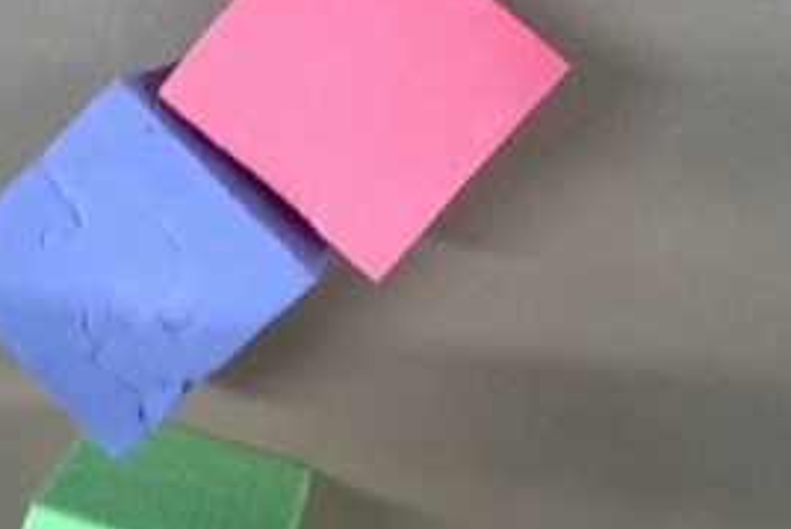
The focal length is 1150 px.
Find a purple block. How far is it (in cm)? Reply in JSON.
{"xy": [131, 261], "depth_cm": 24.3}
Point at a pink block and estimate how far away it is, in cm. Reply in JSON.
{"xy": [358, 75], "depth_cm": 23.0}
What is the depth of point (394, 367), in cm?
30.1
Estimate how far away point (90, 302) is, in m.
0.246
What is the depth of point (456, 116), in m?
0.229
